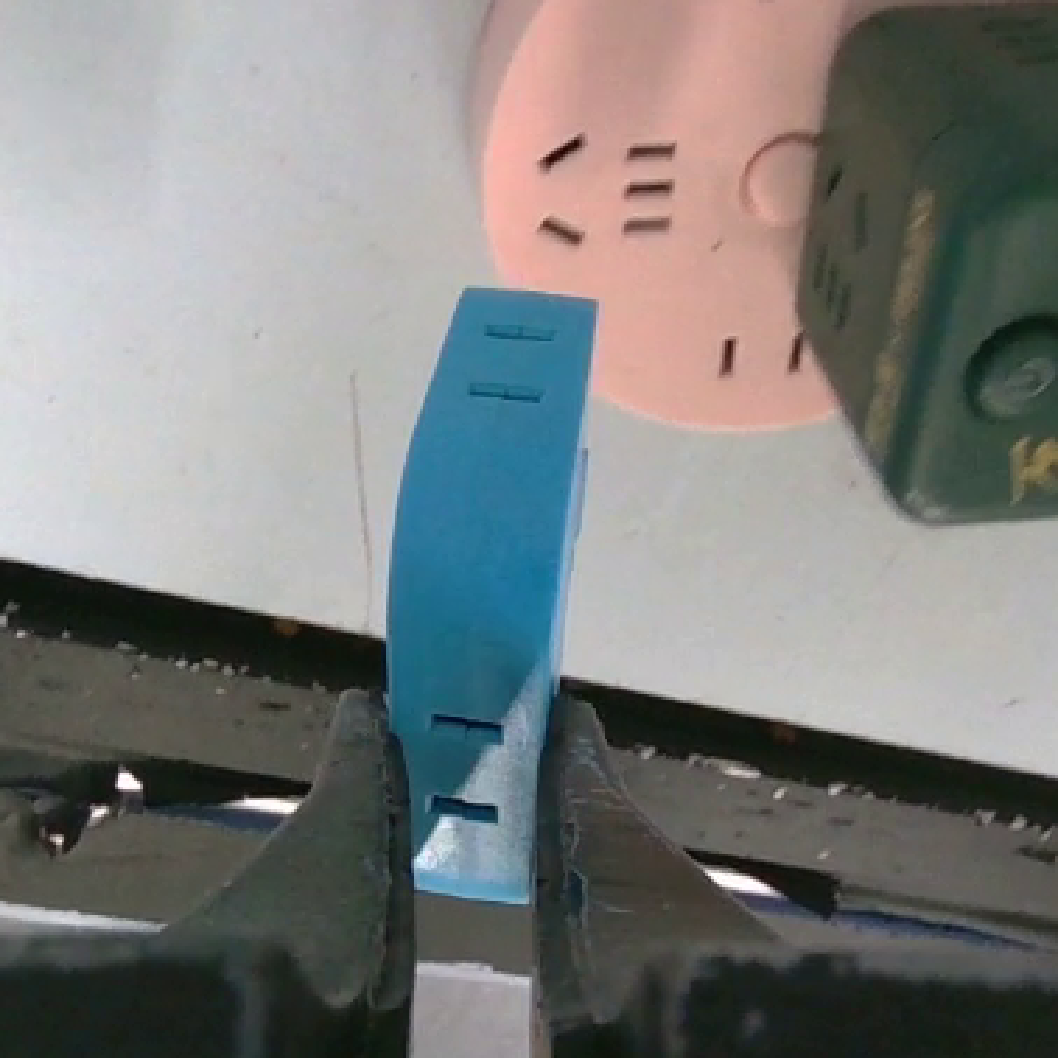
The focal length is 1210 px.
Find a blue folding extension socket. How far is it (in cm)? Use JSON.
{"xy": [488, 513], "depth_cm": 11.3}
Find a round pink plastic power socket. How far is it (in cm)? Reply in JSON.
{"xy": [670, 20], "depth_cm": 17.9}
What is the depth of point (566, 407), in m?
0.122
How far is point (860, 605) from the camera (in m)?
0.308
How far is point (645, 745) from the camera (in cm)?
33.9
